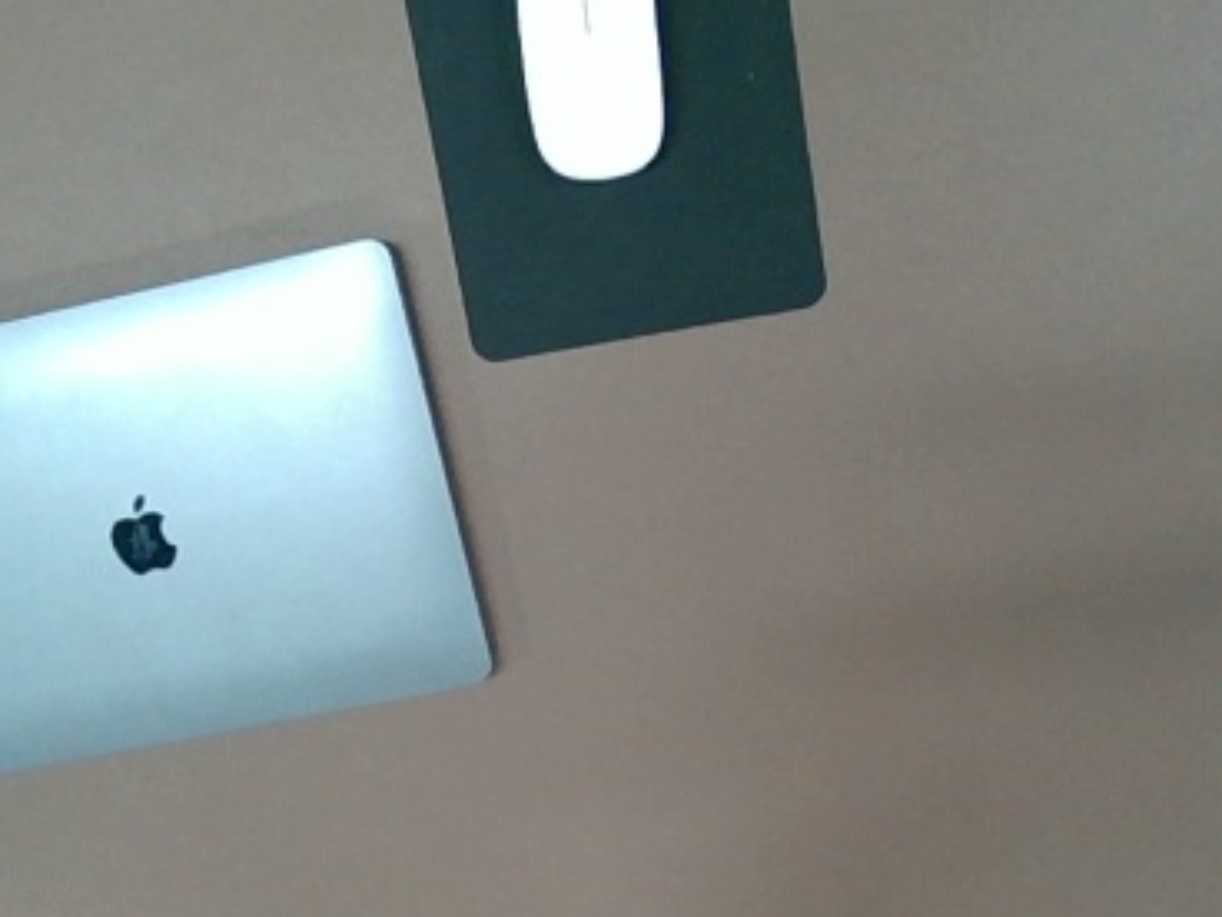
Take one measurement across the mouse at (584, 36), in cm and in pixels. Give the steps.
True size ≈ 5.8 cm
Endpoints: (519, 42), (655, 30)
Apparent size = √((655 - 519)² + (42 - 30)²) = 137 px
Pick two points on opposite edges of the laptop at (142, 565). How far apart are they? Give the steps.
True size ≈ 21.1 cm
Endpoints: (83, 308), (182, 738)
Apparent size = √((182 - 83)² + (738 - 308)²) = 441 px
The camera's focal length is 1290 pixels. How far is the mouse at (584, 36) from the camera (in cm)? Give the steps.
Distance from the camera = focal length · true size / apparent size = 1290 · 5.8 / 137 = 54.6 cm
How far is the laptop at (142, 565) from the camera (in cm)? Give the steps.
Distance from the camera = focal length · true size / apparent size = 1290 · 21.1 / 441 = 61.7 cm
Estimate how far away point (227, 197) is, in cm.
58.2
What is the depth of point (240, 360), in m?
0.59
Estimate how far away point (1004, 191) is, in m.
0.57
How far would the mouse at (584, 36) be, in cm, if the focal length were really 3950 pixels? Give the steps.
Distance from the camera = focal length · true size / apparent size = 3950 · 5.8 / 137 = 167.2 cm
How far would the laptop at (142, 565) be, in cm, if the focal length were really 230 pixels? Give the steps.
Distance from the camera = focal length · true size / apparent size = 230 · 21.1 / 441 = 11.0 cm
